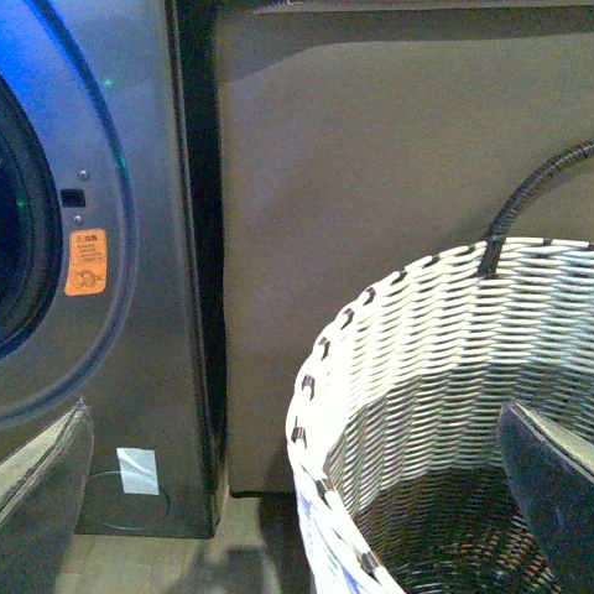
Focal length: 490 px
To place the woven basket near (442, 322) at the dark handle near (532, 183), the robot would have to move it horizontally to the right in the image.
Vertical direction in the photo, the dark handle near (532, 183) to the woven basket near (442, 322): down.
